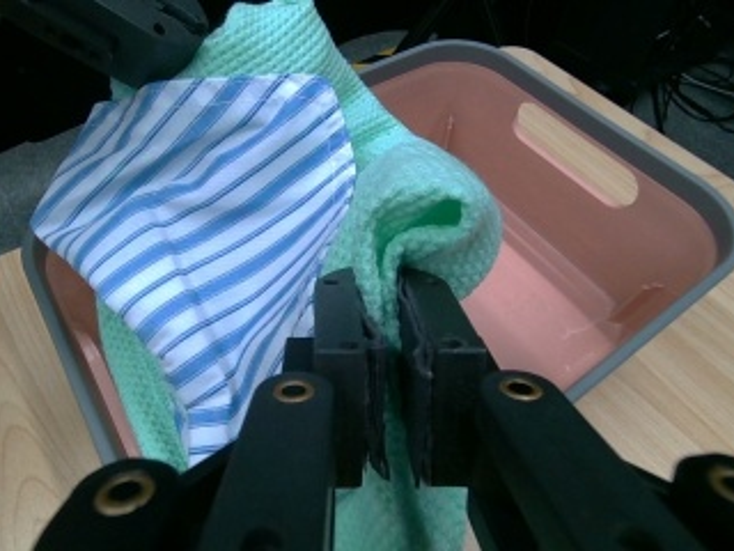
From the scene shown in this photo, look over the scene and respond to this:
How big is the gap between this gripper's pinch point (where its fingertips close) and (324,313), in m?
0.028

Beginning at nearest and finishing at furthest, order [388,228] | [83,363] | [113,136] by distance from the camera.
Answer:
[388,228] < [113,136] < [83,363]

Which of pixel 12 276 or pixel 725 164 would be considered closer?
pixel 12 276

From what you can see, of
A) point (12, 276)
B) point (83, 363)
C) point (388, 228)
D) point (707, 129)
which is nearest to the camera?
point (388, 228)

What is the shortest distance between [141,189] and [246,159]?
28mm

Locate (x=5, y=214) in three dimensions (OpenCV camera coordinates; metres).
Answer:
(-0.906, -0.153, 1.187)

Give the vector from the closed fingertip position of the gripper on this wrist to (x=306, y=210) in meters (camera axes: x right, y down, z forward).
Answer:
(-0.018, -0.023, 0.017)

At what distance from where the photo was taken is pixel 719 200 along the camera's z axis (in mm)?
230

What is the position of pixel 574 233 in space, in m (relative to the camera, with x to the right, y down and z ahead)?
(0.121, -0.025, 0.300)

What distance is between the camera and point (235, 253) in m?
0.127

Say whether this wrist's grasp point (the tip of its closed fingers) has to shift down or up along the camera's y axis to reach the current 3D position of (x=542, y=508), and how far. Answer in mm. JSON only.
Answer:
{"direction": "down", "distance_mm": 18}

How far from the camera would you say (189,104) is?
0.116 m

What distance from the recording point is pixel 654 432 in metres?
0.261

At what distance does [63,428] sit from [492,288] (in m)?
0.244

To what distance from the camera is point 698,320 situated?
11.88 inches

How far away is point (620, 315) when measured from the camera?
0.289 m

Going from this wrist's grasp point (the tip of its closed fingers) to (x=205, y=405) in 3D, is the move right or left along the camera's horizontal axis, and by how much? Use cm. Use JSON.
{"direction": "left", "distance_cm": 3.7}

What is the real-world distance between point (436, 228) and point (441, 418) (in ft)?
0.119

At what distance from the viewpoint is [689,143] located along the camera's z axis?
143.6 centimetres

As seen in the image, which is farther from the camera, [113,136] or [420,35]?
[420,35]

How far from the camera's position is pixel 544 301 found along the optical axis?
0.970ft

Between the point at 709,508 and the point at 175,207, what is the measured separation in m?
0.121

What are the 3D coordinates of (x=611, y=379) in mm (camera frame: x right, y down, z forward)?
(131, 56, 276)

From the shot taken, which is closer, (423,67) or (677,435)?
(677,435)

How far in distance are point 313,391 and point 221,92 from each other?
0.082m

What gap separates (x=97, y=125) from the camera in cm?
13.9

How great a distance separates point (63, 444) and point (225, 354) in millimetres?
185
